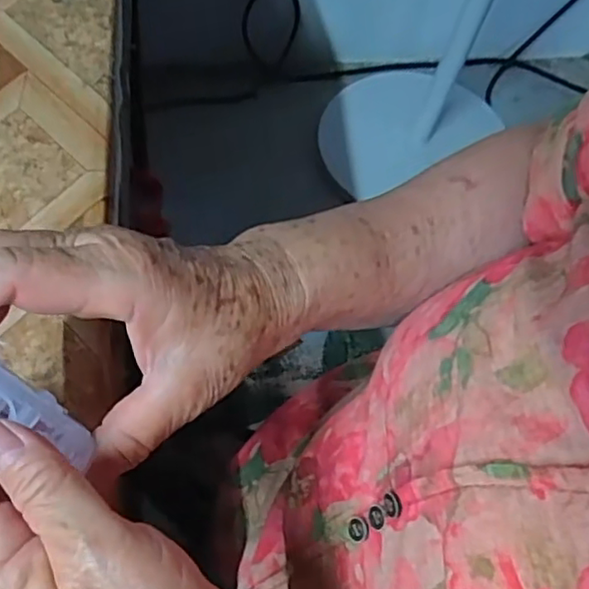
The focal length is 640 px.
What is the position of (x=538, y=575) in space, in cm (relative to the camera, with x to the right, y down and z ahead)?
(7.4, 8.8, 20.4)

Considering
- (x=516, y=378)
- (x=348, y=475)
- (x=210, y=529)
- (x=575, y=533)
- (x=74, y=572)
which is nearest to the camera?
(x=74, y=572)

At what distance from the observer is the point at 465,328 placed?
0.284 metres

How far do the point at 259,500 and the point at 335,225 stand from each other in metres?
0.217

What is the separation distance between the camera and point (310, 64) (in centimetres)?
175.3

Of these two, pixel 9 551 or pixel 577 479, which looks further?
pixel 577 479

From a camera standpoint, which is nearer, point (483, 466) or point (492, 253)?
point (483, 466)

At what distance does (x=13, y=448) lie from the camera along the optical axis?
179 mm

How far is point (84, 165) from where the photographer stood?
36.5 cm

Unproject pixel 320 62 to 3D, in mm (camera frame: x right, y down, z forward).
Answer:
(45, -570, 1770)

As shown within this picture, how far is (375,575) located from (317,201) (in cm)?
157.9

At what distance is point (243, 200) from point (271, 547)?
1.418m

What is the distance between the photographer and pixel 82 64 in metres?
0.413

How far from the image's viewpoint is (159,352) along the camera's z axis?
23.3cm

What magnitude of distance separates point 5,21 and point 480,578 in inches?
17.00

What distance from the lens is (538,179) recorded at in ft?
1.133

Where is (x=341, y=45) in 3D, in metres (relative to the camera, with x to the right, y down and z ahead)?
(0.100, -0.626, 1.832)

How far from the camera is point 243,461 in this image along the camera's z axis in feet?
1.454

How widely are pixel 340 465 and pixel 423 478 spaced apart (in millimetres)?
80

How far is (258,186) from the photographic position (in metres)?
1.721

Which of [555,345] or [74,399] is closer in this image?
[555,345]

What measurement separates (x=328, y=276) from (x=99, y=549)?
0.524 feet

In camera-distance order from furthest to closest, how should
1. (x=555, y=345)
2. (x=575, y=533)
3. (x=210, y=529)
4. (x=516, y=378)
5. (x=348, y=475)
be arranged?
(x=210, y=529)
(x=348, y=475)
(x=516, y=378)
(x=555, y=345)
(x=575, y=533)
